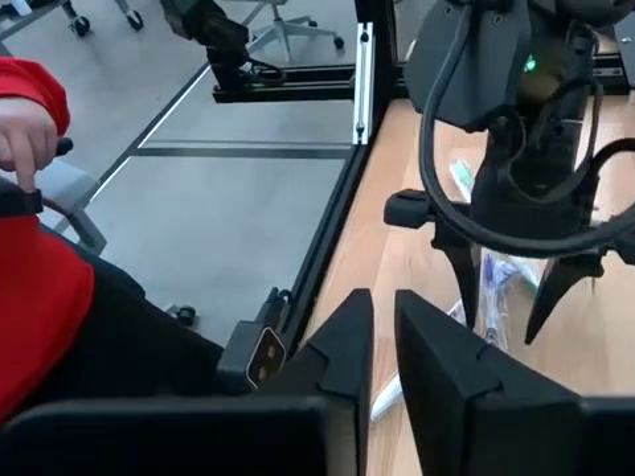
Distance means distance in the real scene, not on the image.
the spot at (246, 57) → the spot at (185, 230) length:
127 centimeters
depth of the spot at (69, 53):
364 centimeters
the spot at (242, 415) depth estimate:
4 centimeters
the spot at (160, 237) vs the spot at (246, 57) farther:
the spot at (160, 237)
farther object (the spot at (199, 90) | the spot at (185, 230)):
the spot at (199, 90)
